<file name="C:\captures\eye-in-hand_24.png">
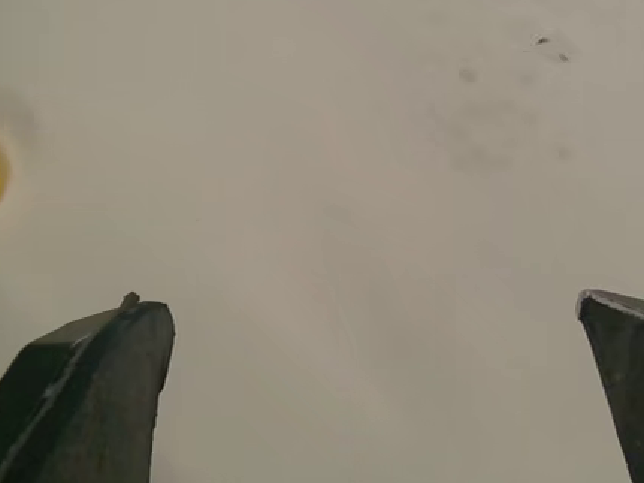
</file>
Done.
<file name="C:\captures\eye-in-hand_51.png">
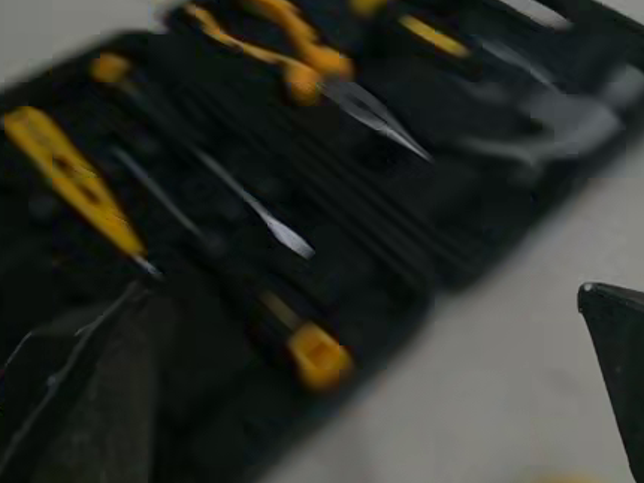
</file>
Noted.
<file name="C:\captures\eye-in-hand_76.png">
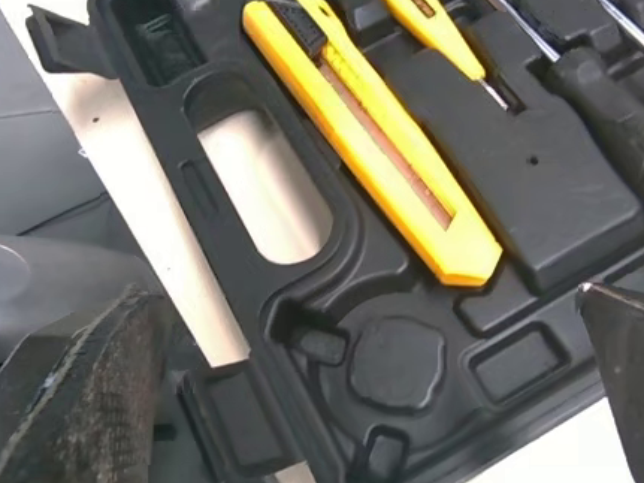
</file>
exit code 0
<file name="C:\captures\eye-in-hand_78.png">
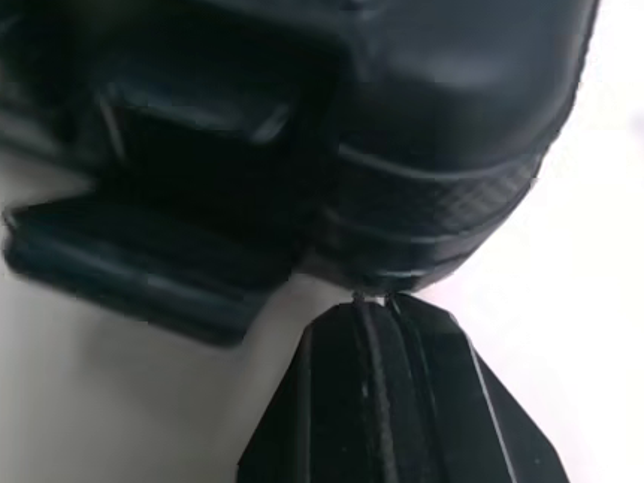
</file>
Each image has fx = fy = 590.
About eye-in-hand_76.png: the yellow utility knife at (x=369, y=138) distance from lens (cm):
18.8
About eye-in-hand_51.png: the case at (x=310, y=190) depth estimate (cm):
26.2
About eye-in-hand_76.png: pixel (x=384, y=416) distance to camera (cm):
16.2
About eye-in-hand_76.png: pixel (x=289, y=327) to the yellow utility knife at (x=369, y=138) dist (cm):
6.5
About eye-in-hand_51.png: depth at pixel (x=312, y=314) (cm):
23.2
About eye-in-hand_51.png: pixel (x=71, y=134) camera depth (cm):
29.3
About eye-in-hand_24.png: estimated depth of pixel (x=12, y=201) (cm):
21.1
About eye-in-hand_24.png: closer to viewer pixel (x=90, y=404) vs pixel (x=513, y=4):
pixel (x=90, y=404)
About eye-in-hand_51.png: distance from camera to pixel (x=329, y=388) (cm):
22.1
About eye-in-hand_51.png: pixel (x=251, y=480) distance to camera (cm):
20.7
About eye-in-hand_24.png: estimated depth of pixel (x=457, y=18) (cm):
25.5
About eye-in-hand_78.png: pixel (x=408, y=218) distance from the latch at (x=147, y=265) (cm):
2.8
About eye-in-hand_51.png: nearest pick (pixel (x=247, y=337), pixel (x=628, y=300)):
pixel (x=628, y=300)
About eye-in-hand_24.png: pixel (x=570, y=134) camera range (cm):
23.3
